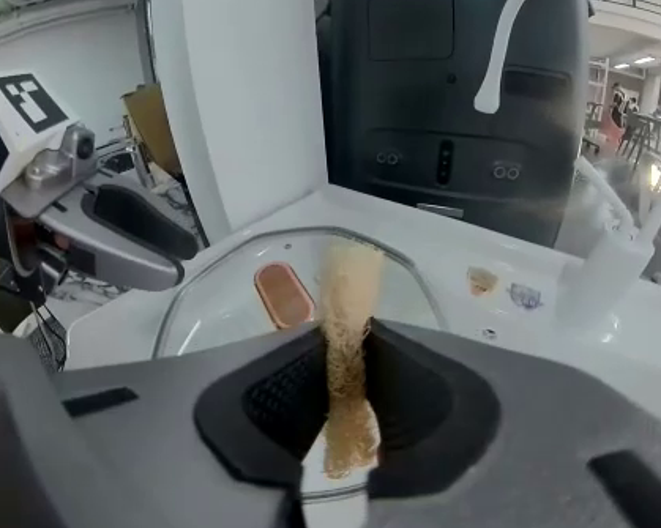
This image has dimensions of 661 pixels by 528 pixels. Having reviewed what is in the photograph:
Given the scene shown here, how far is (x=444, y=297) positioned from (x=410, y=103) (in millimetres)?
346

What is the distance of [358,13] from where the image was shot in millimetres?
282

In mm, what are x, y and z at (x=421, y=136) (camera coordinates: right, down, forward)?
(174, -238, 383)

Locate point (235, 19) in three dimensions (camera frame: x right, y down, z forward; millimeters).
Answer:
(-147, -327, 210)

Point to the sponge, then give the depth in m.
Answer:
(351, 278), 0.099 m

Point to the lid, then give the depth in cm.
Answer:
(223, 312), 31.1 cm

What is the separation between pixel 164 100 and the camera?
0.345 meters

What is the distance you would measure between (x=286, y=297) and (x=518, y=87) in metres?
0.462

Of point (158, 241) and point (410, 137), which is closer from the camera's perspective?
point (158, 241)

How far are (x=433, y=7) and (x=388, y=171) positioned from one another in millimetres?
330

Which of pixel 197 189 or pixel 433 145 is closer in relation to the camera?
pixel 433 145

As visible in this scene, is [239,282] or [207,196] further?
[207,196]

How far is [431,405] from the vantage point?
2.67 inches

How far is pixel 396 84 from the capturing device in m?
0.341

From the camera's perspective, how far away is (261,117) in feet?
1.084

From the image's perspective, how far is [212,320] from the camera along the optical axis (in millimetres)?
300

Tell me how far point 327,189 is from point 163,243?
31.7cm

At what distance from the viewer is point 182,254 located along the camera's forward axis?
0.217m

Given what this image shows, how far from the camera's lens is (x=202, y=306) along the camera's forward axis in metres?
0.299
